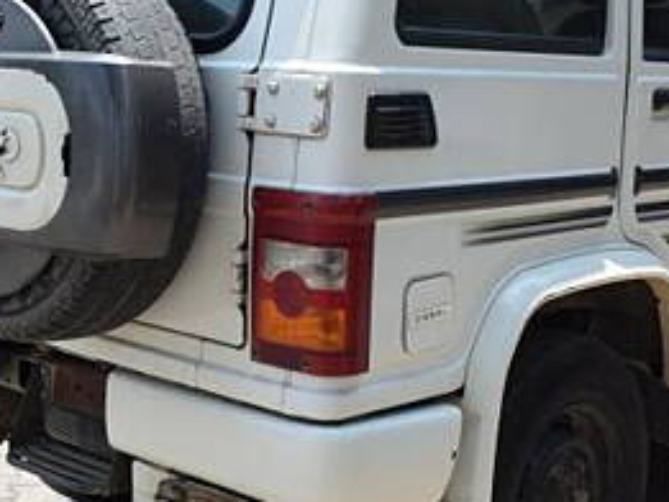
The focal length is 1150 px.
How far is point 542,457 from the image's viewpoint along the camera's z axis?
2.98 meters

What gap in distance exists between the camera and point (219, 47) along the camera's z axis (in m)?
2.57

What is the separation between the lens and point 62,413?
3112 millimetres

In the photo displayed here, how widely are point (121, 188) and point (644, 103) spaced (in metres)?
1.53

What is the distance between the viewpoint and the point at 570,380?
2984mm

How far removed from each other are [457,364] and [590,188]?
0.66 m

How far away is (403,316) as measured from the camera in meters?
2.48

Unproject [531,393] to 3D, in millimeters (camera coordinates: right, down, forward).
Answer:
(501, 361, 2903)

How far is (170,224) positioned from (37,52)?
468 millimetres

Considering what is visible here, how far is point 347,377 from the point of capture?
2.38m

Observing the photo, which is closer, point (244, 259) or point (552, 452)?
point (244, 259)

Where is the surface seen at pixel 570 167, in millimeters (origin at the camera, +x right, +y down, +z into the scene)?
(597, -211, 2885)

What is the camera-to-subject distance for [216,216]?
8.34 ft

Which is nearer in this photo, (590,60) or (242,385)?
(242,385)

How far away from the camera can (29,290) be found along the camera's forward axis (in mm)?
2620

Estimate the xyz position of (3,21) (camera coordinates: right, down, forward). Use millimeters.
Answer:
(-725, -504, 2550)

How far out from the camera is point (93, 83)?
7.71 feet

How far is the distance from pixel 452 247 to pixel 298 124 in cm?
47

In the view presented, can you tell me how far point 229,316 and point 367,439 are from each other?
415mm

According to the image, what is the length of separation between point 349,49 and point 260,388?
74cm

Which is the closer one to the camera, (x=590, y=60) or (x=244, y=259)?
(x=244, y=259)
